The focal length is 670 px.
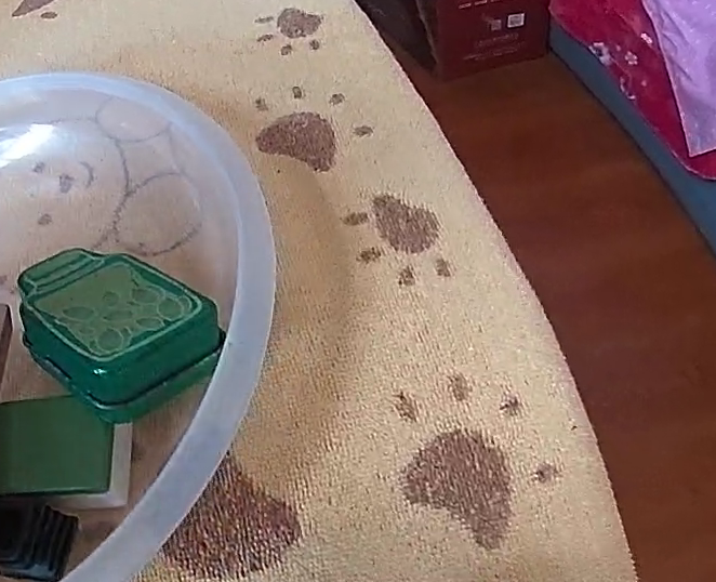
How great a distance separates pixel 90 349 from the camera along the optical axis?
6.16 inches

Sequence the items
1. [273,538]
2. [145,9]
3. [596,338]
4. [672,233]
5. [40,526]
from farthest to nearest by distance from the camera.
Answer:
[672,233], [596,338], [145,9], [273,538], [40,526]

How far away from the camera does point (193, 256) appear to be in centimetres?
21.7

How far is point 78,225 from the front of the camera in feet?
0.753

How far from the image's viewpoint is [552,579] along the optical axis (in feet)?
0.517

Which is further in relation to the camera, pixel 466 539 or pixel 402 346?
pixel 402 346

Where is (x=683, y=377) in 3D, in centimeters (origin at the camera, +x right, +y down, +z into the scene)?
(50.9, 9.7, 94.8)

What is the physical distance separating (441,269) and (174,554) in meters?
0.117

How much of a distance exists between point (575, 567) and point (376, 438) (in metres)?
0.065

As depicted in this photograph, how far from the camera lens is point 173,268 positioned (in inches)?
8.46

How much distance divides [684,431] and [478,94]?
741 millimetres

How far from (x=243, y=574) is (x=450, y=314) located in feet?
0.319

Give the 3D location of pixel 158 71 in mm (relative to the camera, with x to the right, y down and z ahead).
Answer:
(-81, -101, 278)

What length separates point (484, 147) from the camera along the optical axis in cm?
122.0

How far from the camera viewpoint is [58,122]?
0.848ft

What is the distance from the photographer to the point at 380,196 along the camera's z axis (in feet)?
0.749

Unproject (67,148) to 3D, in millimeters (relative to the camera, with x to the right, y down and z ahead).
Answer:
(-114, -63, 253)

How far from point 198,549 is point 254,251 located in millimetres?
81

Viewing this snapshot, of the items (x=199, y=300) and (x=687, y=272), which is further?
(x=687, y=272)

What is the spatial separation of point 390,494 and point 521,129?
118.1cm

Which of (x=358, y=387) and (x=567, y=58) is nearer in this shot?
(x=358, y=387)

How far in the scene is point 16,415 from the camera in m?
0.165

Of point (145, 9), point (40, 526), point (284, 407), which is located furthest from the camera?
point (145, 9)
